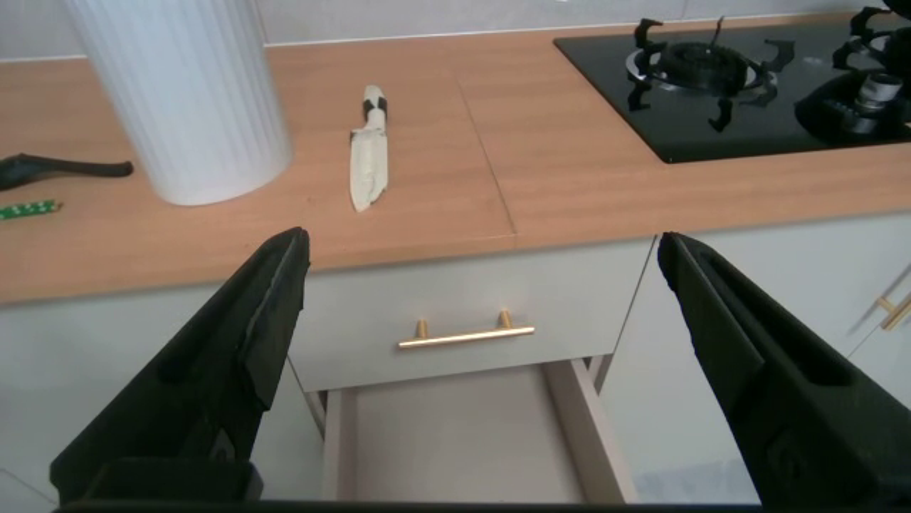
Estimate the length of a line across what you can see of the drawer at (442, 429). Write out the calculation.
Actual size ≈ 29.8 cm
Edges: (326, 429), (611, 431)
Apparent size = √((611 - 326)² + (431 - 429)²) = 285 px
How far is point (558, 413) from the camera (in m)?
0.595
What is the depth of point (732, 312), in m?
0.092
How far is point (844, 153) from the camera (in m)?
0.437
